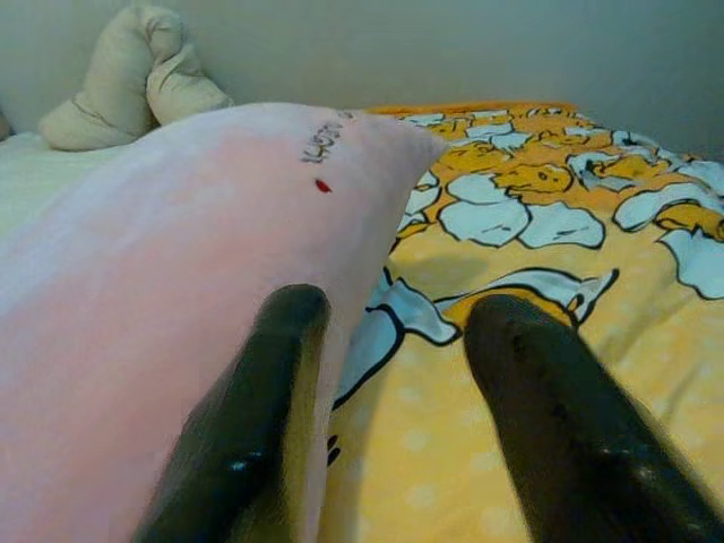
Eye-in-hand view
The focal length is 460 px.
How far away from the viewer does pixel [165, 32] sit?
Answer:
42.3 in
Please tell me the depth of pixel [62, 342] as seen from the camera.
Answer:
5.9 in
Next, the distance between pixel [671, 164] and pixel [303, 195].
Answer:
26.9 in
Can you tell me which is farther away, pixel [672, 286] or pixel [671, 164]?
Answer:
pixel [671, 164]
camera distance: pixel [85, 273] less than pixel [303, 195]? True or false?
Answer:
true
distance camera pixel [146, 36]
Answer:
42.1 in
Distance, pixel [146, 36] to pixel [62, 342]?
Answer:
45.3 in
